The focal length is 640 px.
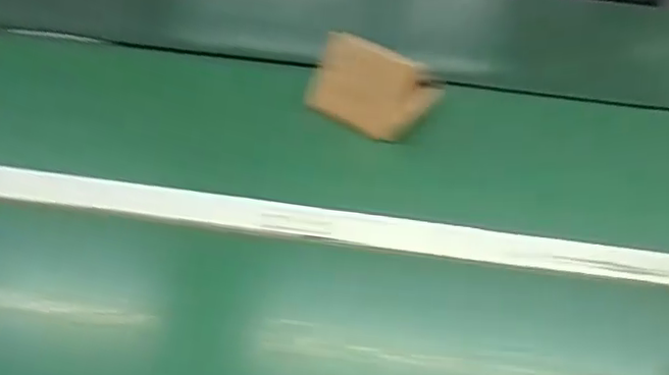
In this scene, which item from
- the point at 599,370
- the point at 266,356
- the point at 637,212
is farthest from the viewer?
the point at 266,356

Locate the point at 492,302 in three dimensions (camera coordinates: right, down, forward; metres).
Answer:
(0.215, 0.156, 0.869)

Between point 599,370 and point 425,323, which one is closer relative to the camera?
point 599,370

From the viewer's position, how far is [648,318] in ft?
2.46

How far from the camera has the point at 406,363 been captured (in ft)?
2.82

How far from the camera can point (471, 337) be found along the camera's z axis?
87.2 centimetres

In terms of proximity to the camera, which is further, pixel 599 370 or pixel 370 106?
pixel 599 370

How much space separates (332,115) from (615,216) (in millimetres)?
304

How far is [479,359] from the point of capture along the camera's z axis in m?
0.84

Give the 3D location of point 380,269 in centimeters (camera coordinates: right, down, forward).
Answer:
(6.7, 11.9, 92.3)

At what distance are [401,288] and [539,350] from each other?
0.20 m

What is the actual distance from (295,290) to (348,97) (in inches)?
14.35

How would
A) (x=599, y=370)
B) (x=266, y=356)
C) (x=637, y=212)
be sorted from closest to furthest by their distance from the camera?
(x=637, y=212), (x=599, y=370), (x=266, y=356)

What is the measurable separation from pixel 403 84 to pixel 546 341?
0.40m

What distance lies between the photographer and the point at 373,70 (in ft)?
2.15

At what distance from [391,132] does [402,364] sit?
351mm

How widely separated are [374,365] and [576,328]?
0.27 meters

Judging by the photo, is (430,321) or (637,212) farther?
(430,321)

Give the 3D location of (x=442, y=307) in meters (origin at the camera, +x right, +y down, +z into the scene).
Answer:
(0.151, 0.169, 0.897)

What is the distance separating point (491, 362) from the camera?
83.7 centimetres

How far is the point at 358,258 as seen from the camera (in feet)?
3.04

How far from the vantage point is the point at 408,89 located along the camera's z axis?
0.66 meters

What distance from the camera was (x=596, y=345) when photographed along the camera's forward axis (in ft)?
2.57
